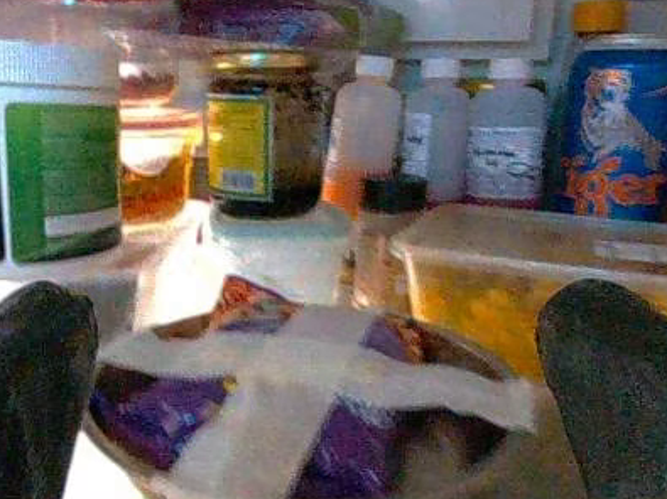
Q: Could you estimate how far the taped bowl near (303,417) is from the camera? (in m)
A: The camera is 0.211 meters from the taped bowl near (303,417).
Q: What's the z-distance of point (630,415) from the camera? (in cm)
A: Maybe 8.0 centimeters.
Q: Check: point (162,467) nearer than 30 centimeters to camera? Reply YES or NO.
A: YES
